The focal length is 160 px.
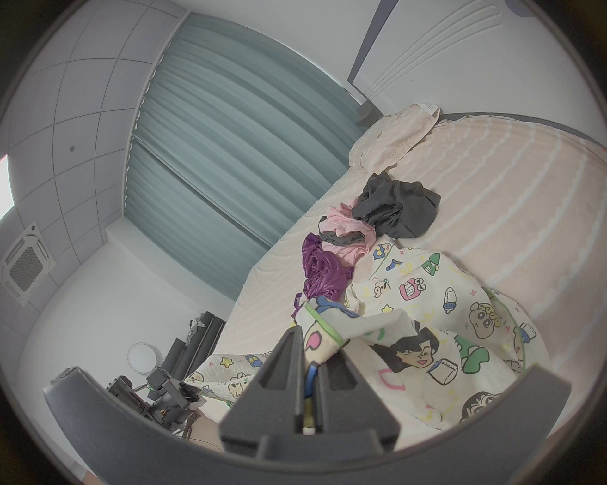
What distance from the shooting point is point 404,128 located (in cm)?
52.0

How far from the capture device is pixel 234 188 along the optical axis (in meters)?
1.63

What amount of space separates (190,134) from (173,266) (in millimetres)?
2162

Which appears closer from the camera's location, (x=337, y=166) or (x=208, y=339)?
(x=337, y=166)

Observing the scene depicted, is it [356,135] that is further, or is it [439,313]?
[356,135]

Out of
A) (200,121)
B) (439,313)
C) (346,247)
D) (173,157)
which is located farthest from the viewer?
(173,157)

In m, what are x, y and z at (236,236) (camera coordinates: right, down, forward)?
(-0.828, -0.084, 1.953)

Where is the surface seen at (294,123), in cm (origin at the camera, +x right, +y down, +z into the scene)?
(-7.3, -104.2, 124.1)

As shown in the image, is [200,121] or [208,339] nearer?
[200,121]

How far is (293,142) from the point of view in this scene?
4.383ft

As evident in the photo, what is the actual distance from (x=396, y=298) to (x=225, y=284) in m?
2.76

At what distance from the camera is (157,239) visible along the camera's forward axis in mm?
2226

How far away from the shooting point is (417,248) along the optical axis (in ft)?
0.95

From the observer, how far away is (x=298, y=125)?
1250 millimetres

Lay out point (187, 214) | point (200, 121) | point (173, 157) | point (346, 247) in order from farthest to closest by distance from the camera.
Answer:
point (187, 214) → point (173, 157) → point (200, 121) → point (346, 247)

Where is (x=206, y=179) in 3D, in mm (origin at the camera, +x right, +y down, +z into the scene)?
(-1078, -710, 1596)

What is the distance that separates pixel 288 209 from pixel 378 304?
152.3cm

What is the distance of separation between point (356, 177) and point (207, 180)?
1588mm

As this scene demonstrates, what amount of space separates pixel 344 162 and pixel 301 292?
52.22 inches

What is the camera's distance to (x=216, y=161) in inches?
58.38

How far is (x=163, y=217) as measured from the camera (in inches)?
76.88

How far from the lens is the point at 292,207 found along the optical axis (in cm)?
168.6

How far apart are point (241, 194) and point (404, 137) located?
156.8 cm
